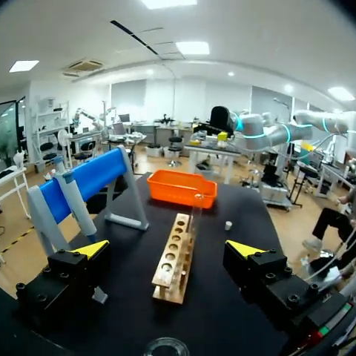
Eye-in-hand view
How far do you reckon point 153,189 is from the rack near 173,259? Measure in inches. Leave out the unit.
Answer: 15.2
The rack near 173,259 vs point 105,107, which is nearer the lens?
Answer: rack near 173,259
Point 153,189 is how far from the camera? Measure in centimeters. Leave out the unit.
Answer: 66.4
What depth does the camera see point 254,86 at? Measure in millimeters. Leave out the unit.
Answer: 4195
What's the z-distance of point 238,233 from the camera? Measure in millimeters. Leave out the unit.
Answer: 508
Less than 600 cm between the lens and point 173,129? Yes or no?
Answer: yes
